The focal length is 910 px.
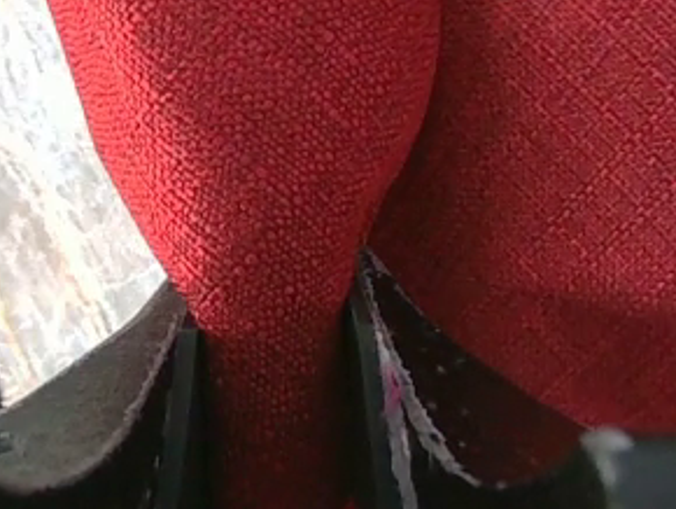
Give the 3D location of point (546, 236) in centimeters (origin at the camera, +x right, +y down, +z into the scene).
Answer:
(2.9, -0.3, 13.0)

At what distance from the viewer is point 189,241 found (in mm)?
111

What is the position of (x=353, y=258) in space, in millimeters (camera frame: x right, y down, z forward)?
(2, 0, 120)

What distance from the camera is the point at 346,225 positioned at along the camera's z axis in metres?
0.116

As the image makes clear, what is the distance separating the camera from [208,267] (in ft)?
0.365

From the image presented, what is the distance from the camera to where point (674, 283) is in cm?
12.0

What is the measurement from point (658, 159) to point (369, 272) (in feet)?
0.139

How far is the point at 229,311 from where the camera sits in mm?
113

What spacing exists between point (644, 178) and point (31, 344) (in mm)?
177

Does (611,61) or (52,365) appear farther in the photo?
(52,365)

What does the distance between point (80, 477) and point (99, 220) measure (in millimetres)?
150

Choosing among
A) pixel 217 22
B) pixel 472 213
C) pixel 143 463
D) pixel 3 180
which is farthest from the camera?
pixel 3 180

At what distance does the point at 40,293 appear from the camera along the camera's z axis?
0.757ft

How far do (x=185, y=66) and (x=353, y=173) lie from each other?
2.5cm

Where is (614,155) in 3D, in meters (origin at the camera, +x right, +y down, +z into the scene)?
(0.036, -0.013, 0.119)

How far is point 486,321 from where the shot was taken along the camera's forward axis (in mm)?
142

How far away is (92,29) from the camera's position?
0.105 m

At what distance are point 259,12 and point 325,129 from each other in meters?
0.016

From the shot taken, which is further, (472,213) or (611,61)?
(472,213)

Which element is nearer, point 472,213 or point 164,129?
point 164,129

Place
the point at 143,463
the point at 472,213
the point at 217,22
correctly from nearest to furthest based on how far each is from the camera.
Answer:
the point at 143,463 < the point at 217,22 < the point at 472,213

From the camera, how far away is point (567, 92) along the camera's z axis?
120mm

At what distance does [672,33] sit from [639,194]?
0.021m
